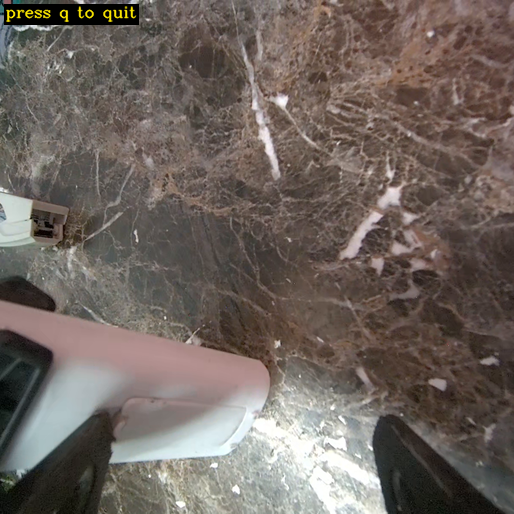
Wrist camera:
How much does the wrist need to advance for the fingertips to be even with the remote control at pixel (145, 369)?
0.4 inches
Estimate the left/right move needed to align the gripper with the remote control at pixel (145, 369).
Left by 1.2 inches
